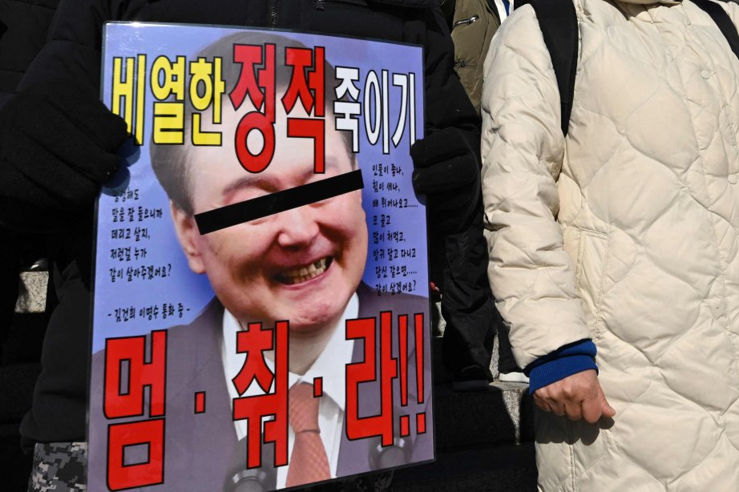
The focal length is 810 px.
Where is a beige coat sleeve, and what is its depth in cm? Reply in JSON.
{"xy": [527, 194], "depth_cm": 116.4}
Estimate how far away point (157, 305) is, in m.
0.882
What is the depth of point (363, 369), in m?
0.963
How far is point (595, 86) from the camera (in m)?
1.255
